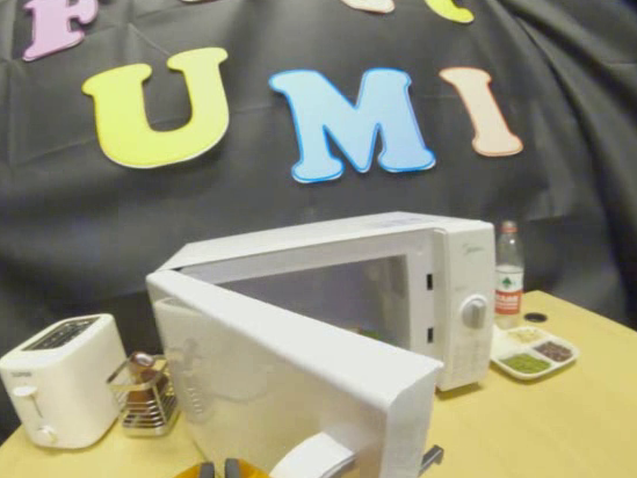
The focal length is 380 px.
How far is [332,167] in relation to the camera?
83.5cm

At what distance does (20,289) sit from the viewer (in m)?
0.64

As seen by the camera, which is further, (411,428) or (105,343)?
(105,343)

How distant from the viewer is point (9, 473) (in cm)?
27.8

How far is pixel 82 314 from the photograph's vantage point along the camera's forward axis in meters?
0.69

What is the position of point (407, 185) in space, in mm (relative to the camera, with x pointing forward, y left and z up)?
(873, -219, 149)

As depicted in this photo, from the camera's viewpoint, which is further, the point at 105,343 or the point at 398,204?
the point at 398,204

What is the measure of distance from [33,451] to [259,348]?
516 mm

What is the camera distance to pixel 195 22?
0.78 metres

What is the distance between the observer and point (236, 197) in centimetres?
78.6

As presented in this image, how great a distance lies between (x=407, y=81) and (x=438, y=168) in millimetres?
272

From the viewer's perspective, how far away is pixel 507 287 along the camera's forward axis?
689 millimetres

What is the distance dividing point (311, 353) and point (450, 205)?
835mm

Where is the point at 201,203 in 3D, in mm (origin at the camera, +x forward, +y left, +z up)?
(767, 247, 91)

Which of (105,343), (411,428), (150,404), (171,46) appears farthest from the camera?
(171,46)

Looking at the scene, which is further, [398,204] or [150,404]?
[398,204]

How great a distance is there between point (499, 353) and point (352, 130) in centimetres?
61.5

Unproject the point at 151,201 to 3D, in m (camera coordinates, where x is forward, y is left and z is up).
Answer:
(0.738, 0.352, 0.101)

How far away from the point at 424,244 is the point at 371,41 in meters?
0.74

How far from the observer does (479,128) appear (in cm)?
92.9

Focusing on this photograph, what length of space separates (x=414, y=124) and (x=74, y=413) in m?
0.98

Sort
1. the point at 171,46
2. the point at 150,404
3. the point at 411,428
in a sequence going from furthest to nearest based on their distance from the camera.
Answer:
the point at 171,46
the point at 150,404
the point at 411,428

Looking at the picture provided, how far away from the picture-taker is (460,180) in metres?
0.90
